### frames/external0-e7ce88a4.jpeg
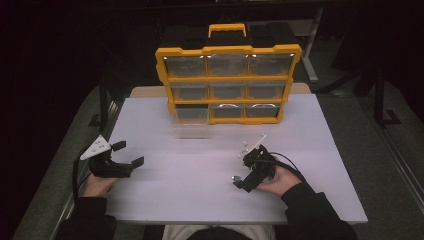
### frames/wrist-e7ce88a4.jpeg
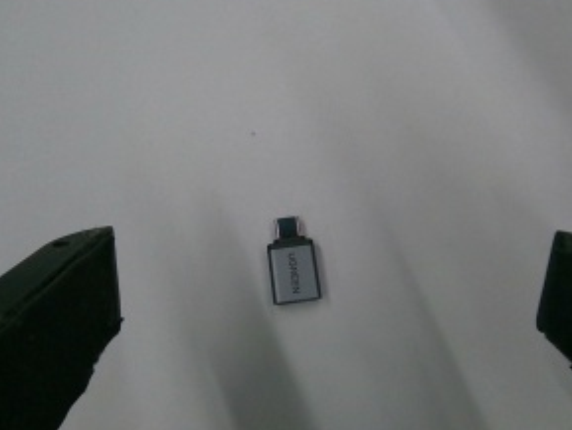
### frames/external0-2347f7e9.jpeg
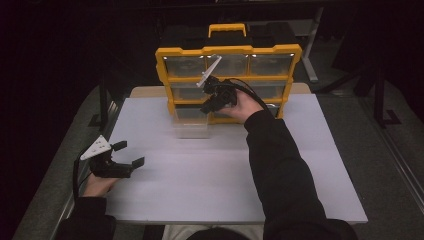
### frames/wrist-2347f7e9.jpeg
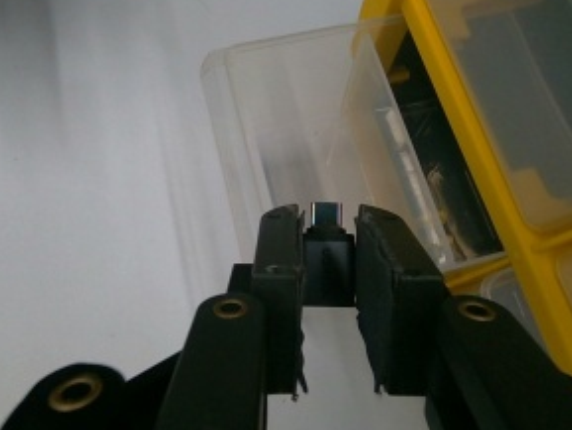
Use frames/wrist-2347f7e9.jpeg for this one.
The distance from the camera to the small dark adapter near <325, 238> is 10.0 cm.
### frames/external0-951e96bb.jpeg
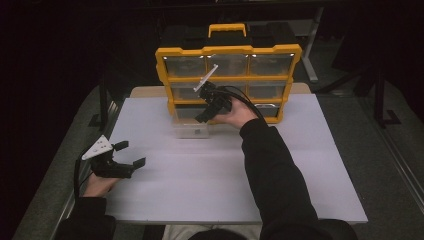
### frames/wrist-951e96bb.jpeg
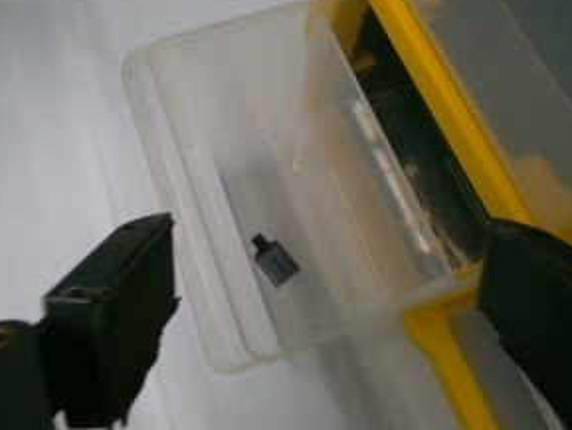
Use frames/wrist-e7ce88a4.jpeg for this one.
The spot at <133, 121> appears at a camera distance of 15.5 cm.
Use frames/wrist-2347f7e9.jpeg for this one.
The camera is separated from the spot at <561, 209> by 15.2 cm.
